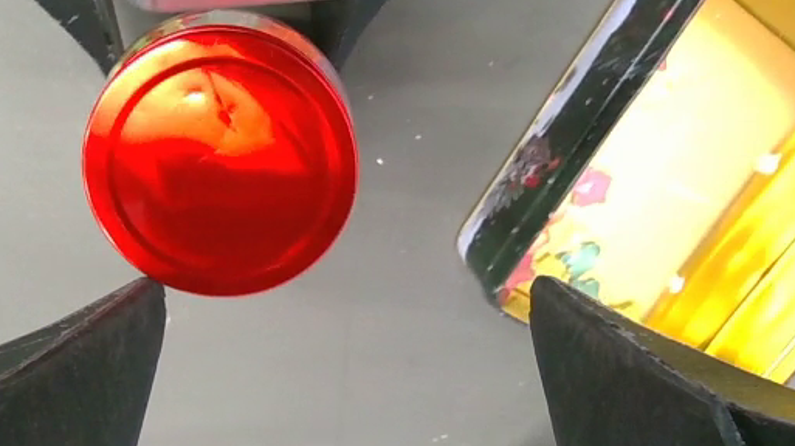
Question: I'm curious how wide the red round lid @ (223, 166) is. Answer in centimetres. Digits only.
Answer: 5.7

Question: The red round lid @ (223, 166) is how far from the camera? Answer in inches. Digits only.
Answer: 5.2

